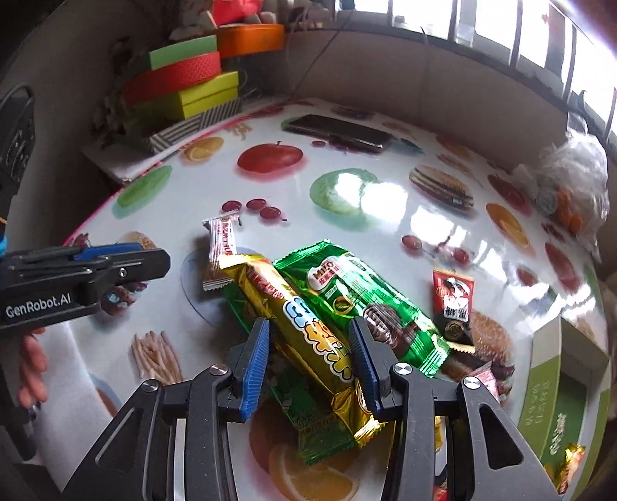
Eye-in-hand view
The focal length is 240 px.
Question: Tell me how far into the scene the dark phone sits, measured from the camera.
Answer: 32 centimetres

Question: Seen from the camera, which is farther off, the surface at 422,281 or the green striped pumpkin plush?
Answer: not found

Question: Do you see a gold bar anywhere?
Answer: yes

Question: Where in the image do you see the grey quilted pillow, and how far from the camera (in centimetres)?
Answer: no grey quilted pillow in this image

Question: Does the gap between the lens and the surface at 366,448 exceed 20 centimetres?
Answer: no

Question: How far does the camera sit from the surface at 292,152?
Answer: 29 centimetres

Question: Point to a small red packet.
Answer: 452,300

